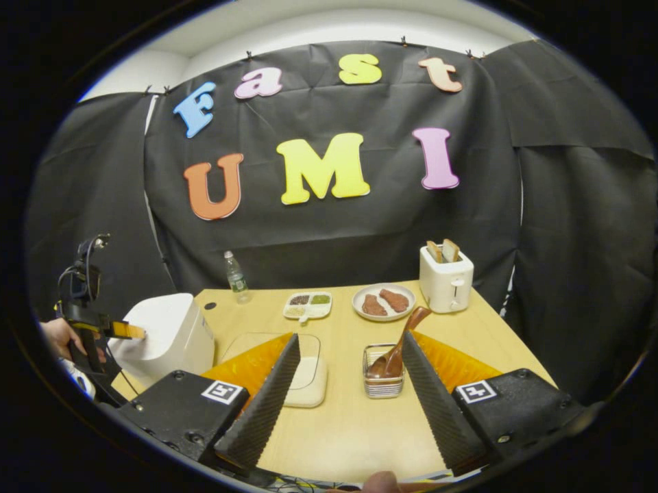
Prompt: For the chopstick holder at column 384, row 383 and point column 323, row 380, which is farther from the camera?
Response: Point column 323, row 380.

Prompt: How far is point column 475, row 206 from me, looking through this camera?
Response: 79.6 cm.

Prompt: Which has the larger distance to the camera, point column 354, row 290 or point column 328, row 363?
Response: Point column 354, row 290.

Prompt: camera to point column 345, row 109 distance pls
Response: 77.0 cm.

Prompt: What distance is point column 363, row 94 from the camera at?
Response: 74.0 cm.

